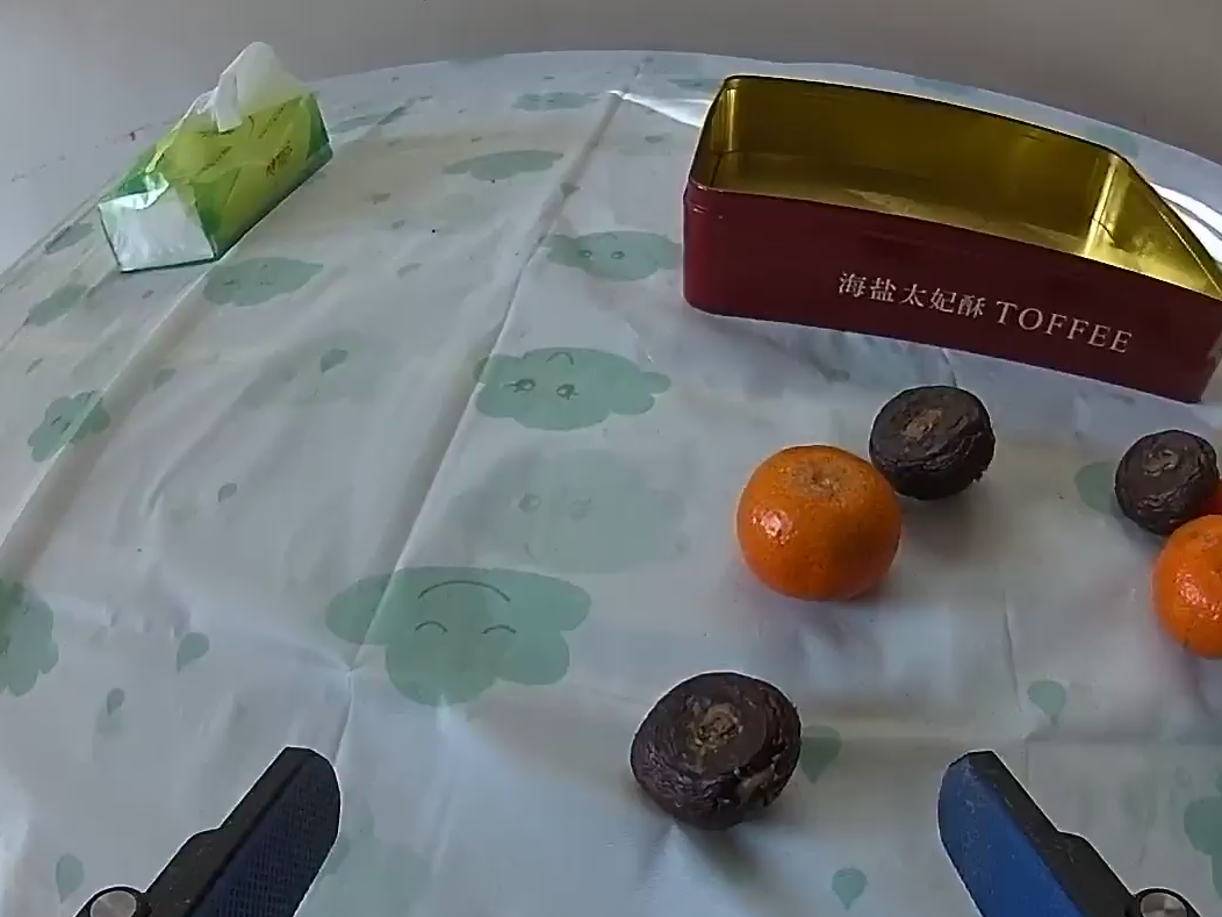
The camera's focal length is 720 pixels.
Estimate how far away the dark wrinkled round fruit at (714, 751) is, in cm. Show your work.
Real size ≈ 3.4 cm
Edges: (666, 809), (772, 685)
Apparent size = √((772 − 666)² + (809 − 685)²) = 163 px
Depth = focal length × real size ÷ apparent size = 720 × 3.4 ÷ 163 = 15.0 cm
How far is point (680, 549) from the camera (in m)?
0.20
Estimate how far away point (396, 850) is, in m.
0.15
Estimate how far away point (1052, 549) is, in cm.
19.1
